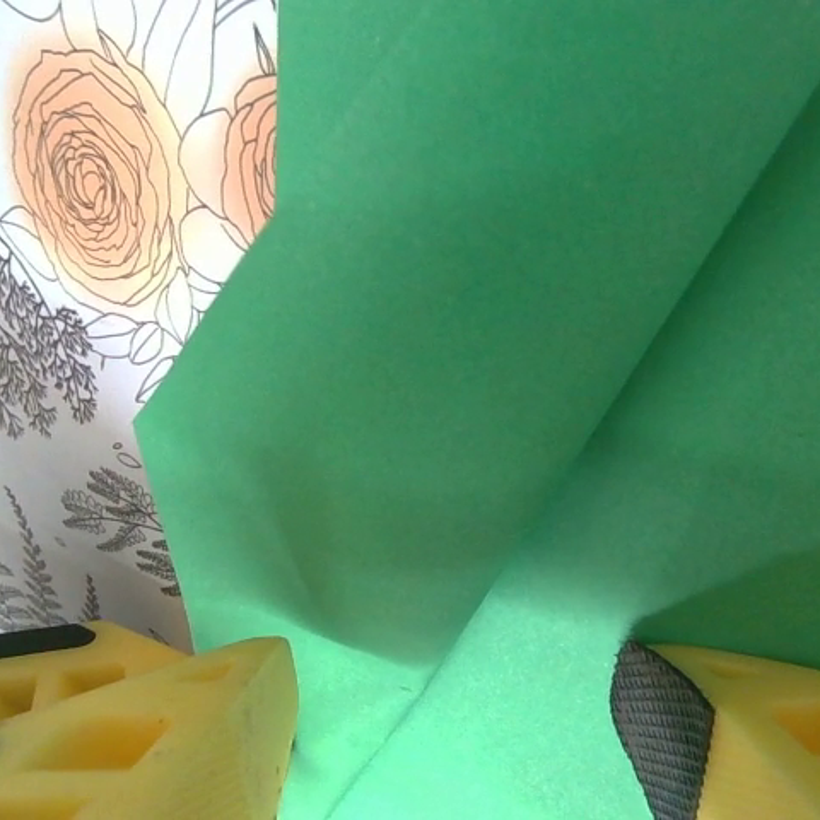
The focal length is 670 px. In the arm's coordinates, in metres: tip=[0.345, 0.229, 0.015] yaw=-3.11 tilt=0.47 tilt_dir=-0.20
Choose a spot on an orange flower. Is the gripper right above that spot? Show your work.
Orange flower: at (103, 187)
Where the gripper would land: (474, 663)
Gap right in the image ~ -0.067 m
Gap up in the image ~ 0.064 m
Image right, in the arm's axes = (cos(yaw), sin(yaw)) = (cos(-3.11), sin(-3.11)) = (-1.000, -0.032)
Image up, in the arm's axes = (-sin(yaw), cos(yaw)) = (0.032, -1.000)
Move = gap right * image right + gap up * image up = -0.067 * (-1.000, -0.032) + 0.064 * (0.032, -1.000) = (0.069, -0.062) m
Target = tip + move = (0.345, 0.229) + (0.069, -0.062) = (0.414, 0.167) m
Distance to move = sqrt(0.069**2 + (-0.062)**2) = 0.093 m
Lined up (within 0.02 m)? 0.093 >= 0.02, so no
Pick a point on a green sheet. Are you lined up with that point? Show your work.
Green sheet: at (513, 180)
Where the gripper would land: (474, 663)
Gap right in the image ~ 0.008 m
Gap up in the image ~ 0.064 m
Image right, in the arm's axes = (cos(yaw), sin(yaw)) = (cos(-3.11), sin(-3.11)) = (-1.000, -0.032)
Image up, in the arm's axes = (-sin(yaw), cos(yaw)) = (0.032, -1.000)
Move = gap right * image right + gap up * image up = 0.008 * (-1.000, -0.032) + 0.064 * (0.032, -1.000) = (-0.006, -0.064) m
Target = tip + move = (0.345, 0.229) + (-0.006, -0.064) = (0.339, 0.165) m
Distance to move = sqrt((-0.006)**2 + (-0.064)**2) = 0.064 m
Lined up (within 0.02 m)? 0.064 >= 0.02, so no
